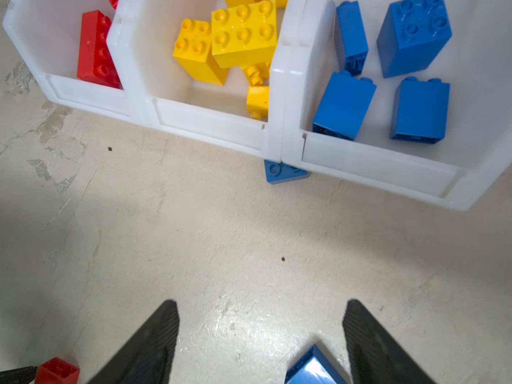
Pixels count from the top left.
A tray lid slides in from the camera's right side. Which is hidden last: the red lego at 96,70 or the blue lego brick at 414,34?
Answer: the red lego
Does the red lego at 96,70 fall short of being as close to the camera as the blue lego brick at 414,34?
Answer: yes
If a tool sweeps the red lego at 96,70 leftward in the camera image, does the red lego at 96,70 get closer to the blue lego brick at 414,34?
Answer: no
